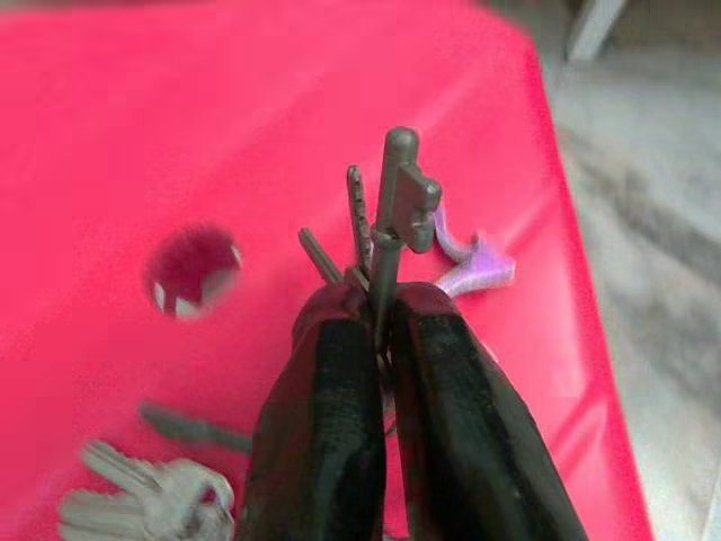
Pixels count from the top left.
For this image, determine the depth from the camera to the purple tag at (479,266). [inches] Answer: It's 5.8 in away.
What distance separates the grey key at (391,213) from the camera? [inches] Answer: It's 3.1 in away.
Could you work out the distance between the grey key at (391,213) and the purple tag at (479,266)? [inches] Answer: My estimate is 3.0 in.
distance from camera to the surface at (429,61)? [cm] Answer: About 19.4 cm from the camera.
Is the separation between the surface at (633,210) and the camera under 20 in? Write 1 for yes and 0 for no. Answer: 0
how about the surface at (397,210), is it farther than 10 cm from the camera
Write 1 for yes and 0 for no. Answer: 0
